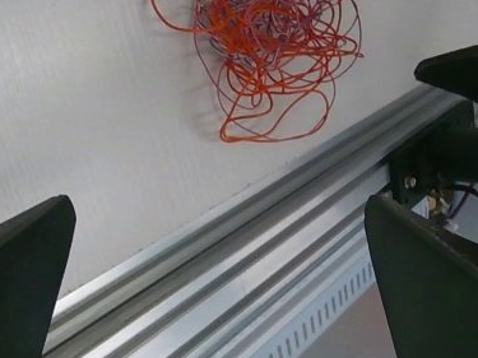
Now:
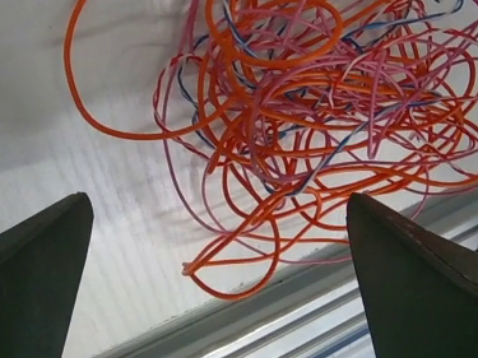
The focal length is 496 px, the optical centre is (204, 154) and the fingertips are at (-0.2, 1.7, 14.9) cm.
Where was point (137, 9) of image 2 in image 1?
out of view
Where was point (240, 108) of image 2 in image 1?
[233, 21]
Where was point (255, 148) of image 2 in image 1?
[244, 44]
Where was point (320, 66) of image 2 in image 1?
out of view
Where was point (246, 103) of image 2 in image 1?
[236, 18]
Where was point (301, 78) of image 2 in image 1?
[258, 5]
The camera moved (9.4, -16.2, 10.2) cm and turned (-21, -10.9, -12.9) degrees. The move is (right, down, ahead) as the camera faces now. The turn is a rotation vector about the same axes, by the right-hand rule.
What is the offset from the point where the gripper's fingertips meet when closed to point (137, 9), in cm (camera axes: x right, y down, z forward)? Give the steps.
Same point in image 1: out of view, so can't triangulate
Estimated depth: about 14.9 cm
Right of the camera = (x - centre x) * depth / focal length = (137 - 204) * 14.9 / 496 = -2.0 cm
Down from the camera = (y - centre y) * depth / focal length = (9 - 154) * 14.9 / 496 = -4.4 cm
From the fingertips = (right, down, depth) - fingertips = (-2.0, -4.4, 14.9) - (-0.2, 1.7, 14.9) = (-1.8, -6.1, 0.0) cm
Between the fingers? no
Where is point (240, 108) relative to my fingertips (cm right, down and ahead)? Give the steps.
Same point in image 1: (233, 21)
Lens distortion: small
With the camera's turn undone = (233, 21) rotated by (21, 10.9, 12.9) degrees = (406, -191)
Shift in y = -191 - 108 = -299 px
Pixels from centre = -191 - 154 = -345 px
Depth = (focal length * move down - pixels from centre * move ahead) / shift = (496 * (-16.2) - (-345) * 10.2) / (-299) = (-8035.2 - (-3519)) / (-299) = -4516.2 / (-299) = 15.1 cm
Right of the camera = (x - centre x) * depth / focal length = (240 - 204) * 15.1 / 496 = 1.1 cm
Down from the camera = (y - centre y) * depth / focal length = (108 - 154) * 15.1 / 496 = -1.4 cm
From the fingertips = (right, down, depth) - fingertips = (1.1, -1.4, 15.1) - (-0.2, 1.7, 14.9) = (1.3, -3.1, 0.2) cm
Between the fingers? no
